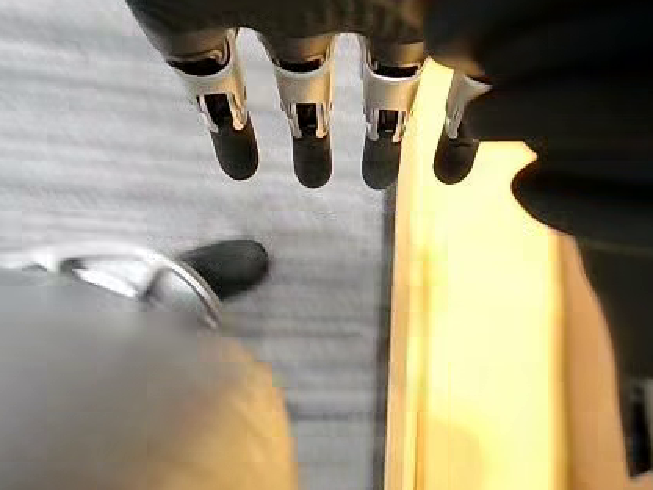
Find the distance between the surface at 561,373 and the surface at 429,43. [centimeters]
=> About 42 cm
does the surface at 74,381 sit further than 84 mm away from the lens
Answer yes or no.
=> Yes
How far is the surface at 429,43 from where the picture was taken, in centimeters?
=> About 7 cm
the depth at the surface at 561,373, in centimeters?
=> About 41 cm
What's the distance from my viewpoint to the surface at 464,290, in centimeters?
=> About 41 cm
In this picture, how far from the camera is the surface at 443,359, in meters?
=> About 0.41 m
